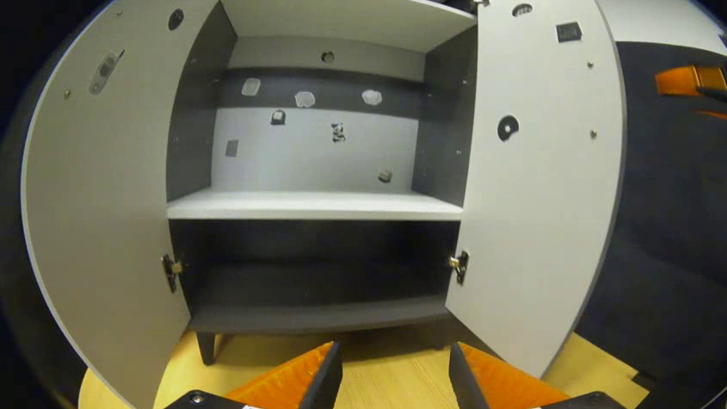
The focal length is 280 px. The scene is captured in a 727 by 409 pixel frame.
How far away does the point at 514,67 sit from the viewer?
0.292 metres

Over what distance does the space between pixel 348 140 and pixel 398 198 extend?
214 millimetres

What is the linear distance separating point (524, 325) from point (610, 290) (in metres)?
0.699

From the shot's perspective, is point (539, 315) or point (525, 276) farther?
point (525, 276)

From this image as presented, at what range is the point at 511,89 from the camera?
298 millimetres

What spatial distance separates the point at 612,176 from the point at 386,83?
0.543 metres

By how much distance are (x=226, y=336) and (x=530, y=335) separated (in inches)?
18.94

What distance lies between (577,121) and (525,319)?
0.794ft

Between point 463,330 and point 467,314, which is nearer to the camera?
point 467,314

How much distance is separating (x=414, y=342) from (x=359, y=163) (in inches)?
17.34

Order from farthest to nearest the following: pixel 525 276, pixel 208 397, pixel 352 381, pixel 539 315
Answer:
pixel 352 381 > pixel 525 276 > pixel 539 315 > pixel 208 397

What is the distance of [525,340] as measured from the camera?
0.221 metres

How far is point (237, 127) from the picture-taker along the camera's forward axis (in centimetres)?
54.7

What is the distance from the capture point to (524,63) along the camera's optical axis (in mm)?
271

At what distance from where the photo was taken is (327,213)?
0.336 m

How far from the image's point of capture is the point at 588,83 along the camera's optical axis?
0.593 ft

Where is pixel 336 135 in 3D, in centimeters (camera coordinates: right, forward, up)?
(-6.2, 59.6, 17.5)

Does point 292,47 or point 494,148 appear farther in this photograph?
point 292,47

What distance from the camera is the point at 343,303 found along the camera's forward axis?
388mm

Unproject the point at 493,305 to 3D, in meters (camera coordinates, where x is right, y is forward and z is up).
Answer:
(0.154, 0.282, -0.136)

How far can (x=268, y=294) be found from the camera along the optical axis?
0.398 meters

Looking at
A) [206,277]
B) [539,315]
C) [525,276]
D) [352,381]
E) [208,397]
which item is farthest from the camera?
[206,277]

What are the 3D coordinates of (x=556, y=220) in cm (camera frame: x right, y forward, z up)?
(18.8, 22.2, -1.4)
